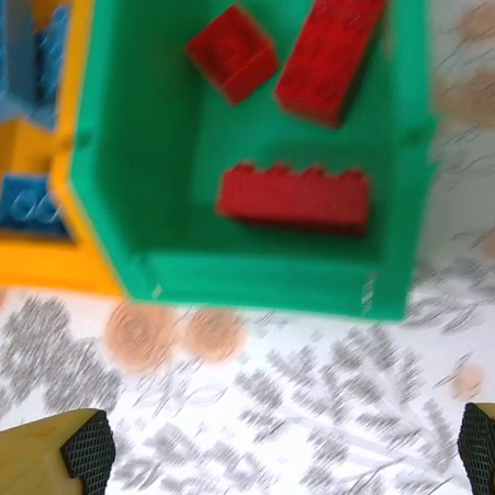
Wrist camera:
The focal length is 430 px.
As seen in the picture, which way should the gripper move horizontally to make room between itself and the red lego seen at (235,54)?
Right

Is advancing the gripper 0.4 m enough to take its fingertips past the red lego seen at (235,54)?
Yes

